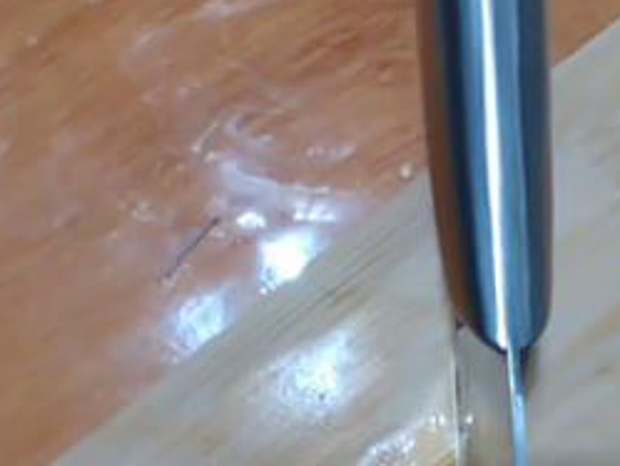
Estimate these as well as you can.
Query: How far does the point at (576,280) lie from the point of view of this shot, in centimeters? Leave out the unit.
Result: 26.7
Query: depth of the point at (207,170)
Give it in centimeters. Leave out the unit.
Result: 29.5
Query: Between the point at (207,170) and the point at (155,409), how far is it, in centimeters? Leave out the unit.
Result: 6.5
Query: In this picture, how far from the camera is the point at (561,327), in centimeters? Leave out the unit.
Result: 26.5
